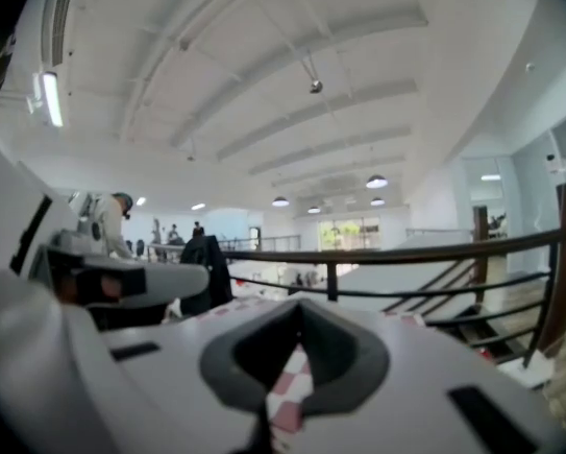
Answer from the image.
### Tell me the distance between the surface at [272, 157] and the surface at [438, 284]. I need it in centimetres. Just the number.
526

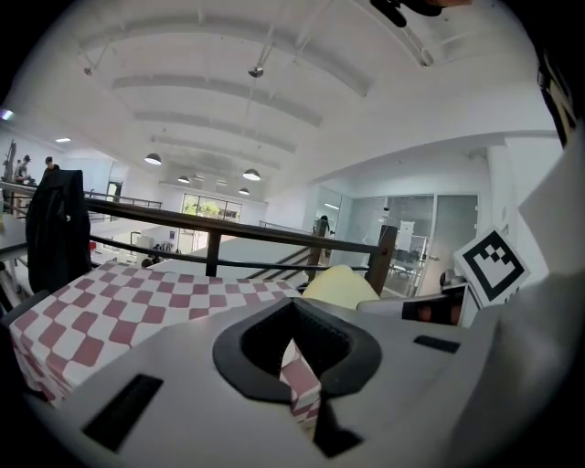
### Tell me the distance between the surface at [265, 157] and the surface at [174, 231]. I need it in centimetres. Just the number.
562

